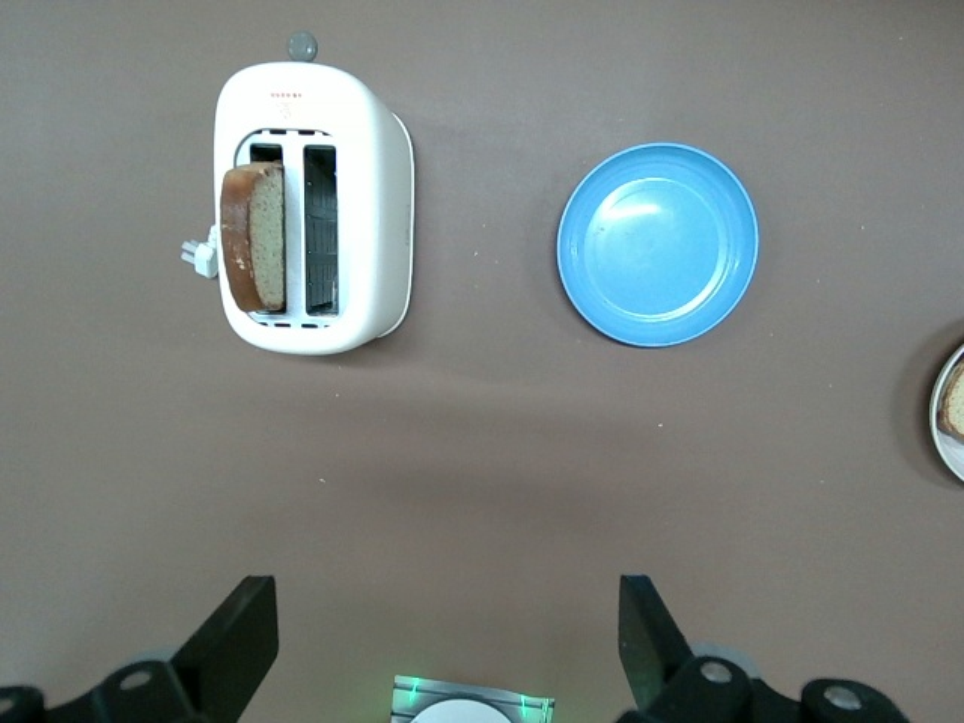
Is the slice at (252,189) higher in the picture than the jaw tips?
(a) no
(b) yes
(b) yes
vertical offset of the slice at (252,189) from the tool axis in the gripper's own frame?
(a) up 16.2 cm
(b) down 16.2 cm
(a) up 16.2 cm
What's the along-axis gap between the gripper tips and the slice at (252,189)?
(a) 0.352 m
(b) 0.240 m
(b) 0.240 m
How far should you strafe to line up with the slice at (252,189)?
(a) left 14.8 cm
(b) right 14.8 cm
(a) left 14.8 cm
